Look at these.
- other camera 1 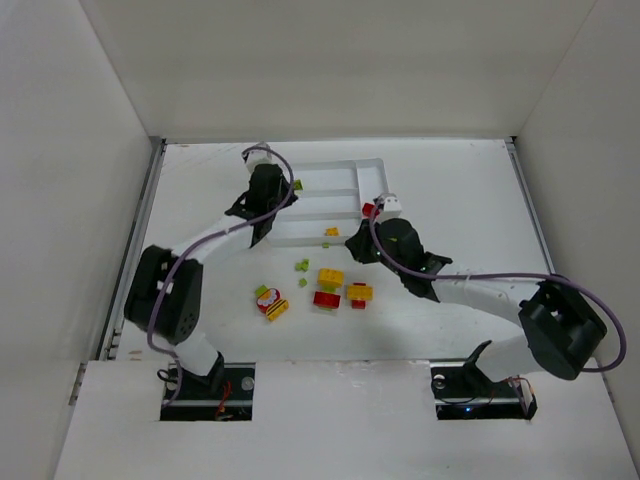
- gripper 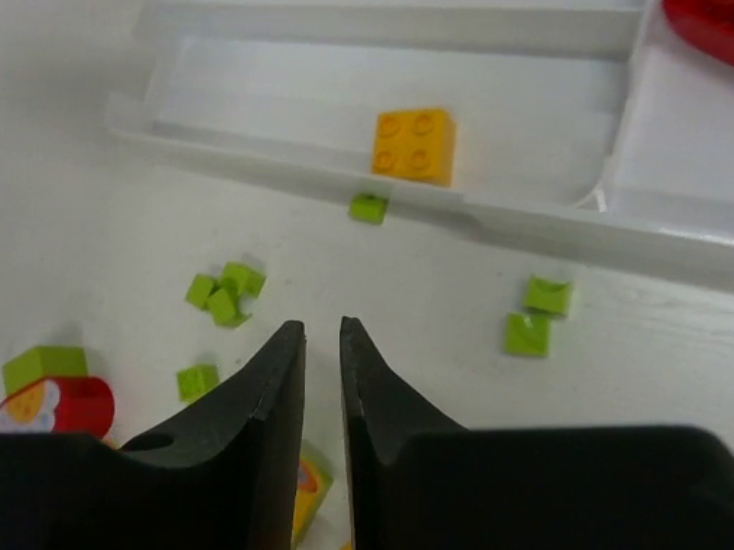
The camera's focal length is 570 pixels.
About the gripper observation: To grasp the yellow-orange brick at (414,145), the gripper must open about 4 cm.
